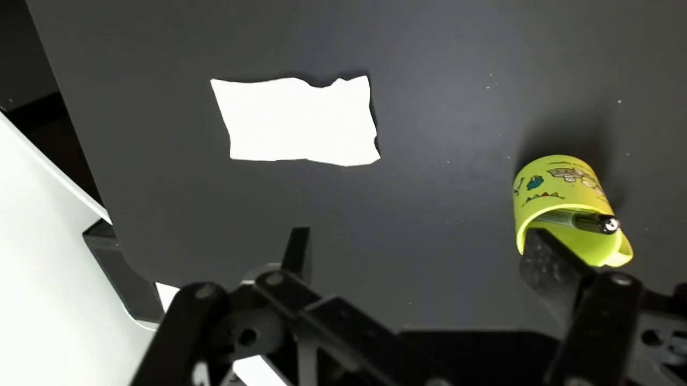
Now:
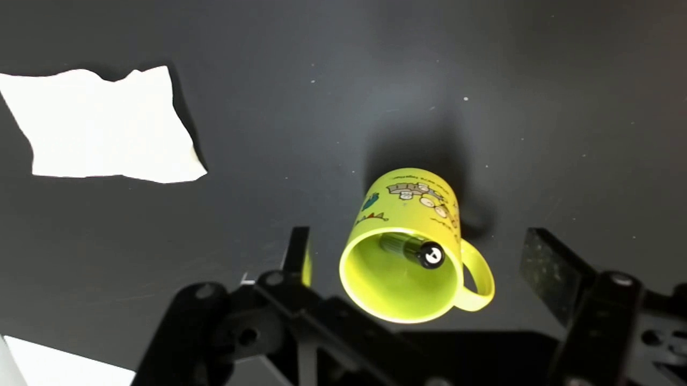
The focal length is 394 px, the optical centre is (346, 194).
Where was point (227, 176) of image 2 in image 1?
[398, 161]
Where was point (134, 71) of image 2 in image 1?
[338, 79]
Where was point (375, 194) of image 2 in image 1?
[537, 176]
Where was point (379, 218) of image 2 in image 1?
[555, 196]
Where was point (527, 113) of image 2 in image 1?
[672, 113]
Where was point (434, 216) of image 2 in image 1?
[597, 195]
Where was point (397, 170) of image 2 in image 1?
[548, 156]
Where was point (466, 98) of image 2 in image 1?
[619, 101]
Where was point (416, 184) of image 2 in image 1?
[573, 169]
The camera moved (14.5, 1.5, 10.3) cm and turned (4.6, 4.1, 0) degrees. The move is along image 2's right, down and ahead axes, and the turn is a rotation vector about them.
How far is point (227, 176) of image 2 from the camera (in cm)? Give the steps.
Match in image 1: (398, 161)
Lens distortion: small
Without the rotation = (398, 161) rotated by (-4.6, -4.1, 0) degrees = (369, 193)
Disparity in x = 369 - 227 = 142 px
Pixels from centre = 369 - 346 = 23 px
Depth = (focal length * move right - pixels from centre * move ahead) / disparity = (394 * 14.5 - 23 * 10.3) / 142 = (5713 - 236.9) / 142 = 5476.1 / 142 = 38.6 cm
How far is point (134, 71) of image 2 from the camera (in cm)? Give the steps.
Match in image 1: (338, 79)
Lens distortion: small
Without the rotation = (338, 79) rotated by (-4.6, -4.1, 0) degrees = (310, 112)
Disparity in x = 310 - 134 = 176 px
Pixels from centre = 310 - 346 = -36 px
Depth = (focal length * move right - pixels from centre * move ahead) / disparity = (394 * 14.5 - (-36) * 10.3) / 176 = (5713 - (-370.8)) / 176 = 6083.8 / 176 = 34.6 cm
